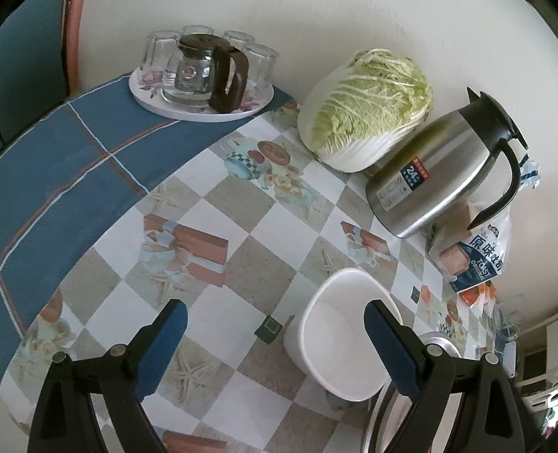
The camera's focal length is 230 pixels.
The point at column 395, row 180 is more remote from the camera than the point at column 161, row 332 by 9.2in.
The vector from the point at column 117, row 89 to the point at column 395, row 180 has a length of 19.2in.
Behind the point at column 204, row 405, at a greater camera distance, sits the point at column 144, row 175, by 3.2in.
The point at column 163, row 58 has a depth from the camera of 10.9in.
The Euclidean distance from the point at column 144, row 175 to the point at column 200, row 184 measures 2.7in.
Looking through the camera, the point at column 200, row 184 is about 9.9in away.
The point at column 117, row 89 sits 11.0in from the camera.
The 3D distance between the point at column 204, row 405 and the point at column 163, row 58 comes to 18.7in.
